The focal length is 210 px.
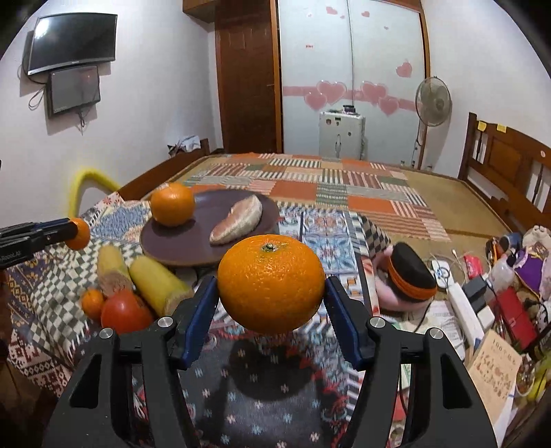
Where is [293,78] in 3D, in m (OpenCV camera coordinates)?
(0.238, -1.450, 1.673)

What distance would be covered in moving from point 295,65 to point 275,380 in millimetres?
2238

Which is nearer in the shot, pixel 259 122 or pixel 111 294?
pixel 111 294

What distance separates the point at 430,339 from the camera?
0.057m

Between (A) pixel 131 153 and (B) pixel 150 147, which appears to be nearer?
(A) pixel 131 153

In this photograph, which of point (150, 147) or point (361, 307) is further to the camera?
point (150, 147)

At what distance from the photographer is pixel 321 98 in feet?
5.660

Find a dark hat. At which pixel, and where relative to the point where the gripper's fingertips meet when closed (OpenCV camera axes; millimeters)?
[410, 276], offset (247, 46, 180)

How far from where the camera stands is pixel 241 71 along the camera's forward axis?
2.180 metres

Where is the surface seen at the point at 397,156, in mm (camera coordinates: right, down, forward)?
(1295, -738, 1789)

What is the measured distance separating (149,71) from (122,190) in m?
1.401

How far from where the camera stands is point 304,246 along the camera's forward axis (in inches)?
4.79

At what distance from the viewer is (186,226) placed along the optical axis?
0.971 feet

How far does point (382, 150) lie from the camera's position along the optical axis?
1.810 metres

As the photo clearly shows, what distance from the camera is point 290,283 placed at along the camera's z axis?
101 millimetres

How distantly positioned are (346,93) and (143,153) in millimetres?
1912

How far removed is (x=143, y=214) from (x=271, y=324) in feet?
1.201

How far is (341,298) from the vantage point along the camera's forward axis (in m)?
0.093
